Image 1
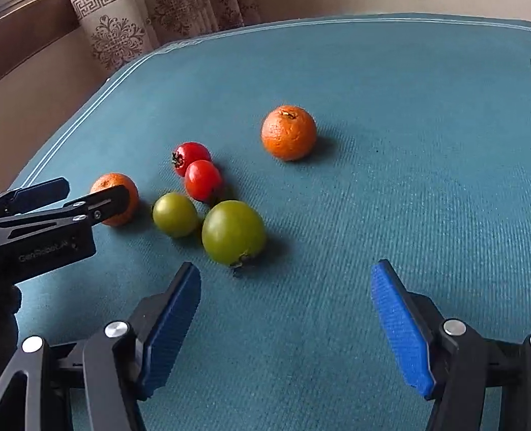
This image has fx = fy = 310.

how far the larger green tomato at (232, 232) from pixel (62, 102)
64.4 cm
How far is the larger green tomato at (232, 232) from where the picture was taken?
15.7 cm
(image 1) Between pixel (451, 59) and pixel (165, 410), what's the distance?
38.8 cm
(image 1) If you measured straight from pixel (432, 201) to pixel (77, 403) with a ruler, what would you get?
24.6 cm
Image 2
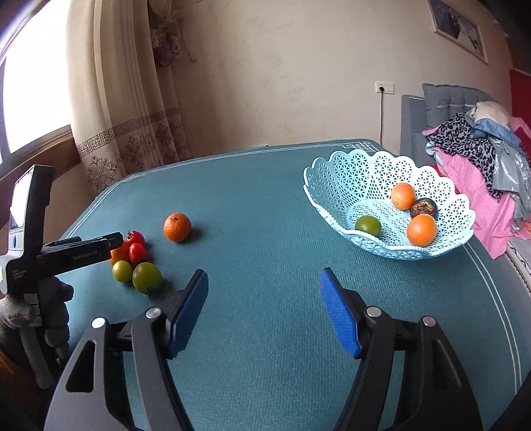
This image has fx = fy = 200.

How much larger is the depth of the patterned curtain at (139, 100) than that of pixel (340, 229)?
58.7 cm
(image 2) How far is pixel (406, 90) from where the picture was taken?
109.9 cm
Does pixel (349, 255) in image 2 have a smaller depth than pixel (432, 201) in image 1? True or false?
False
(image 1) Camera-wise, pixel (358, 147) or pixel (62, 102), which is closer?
Pixel (358, 147)
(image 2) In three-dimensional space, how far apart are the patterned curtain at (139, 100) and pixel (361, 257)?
109.8 cm
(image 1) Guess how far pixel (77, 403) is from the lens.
13.7 cm
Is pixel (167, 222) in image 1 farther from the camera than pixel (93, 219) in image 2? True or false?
False
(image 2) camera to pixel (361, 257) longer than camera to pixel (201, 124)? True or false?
False
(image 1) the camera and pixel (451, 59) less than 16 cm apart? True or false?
False
